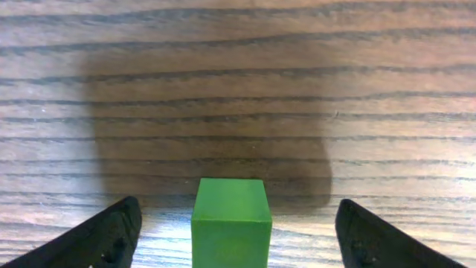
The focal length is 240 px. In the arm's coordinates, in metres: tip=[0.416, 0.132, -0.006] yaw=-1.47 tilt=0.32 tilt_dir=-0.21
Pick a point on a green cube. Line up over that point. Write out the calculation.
Green cube: at (231, 222)
Where the gripper would land: (239, 208)
Error right in the image ≈ -0.002 m
Error up in the image ≈ 0.007 m, ignoring height (the point only appears below the landing spot because of the viewpoint)
Image right, in the arm's axes = (cos(yaw), sin(yaw)) = (cos(-1.47), sin(-1.47)) = (0.101, -0.995)
Image up, in the arm's axes = (-sin(yaw), cos(yaw)) = (0.995, 0.101)
Move = error right × image right + error up × image up = -0.002 × (0.101, -0.995) + 0.007 × (0.995, 0.101) = (0.007, 0.003) m
New position = tip + move = (0.416, 0.132) + (0.007, 0.003) = (0.423, 0.135) m
Length of the move = √(0.007² + 0.003²) = 0.008 m
Lined up before the move (within 0.02 m)? 0.008 < 0.02, so yes
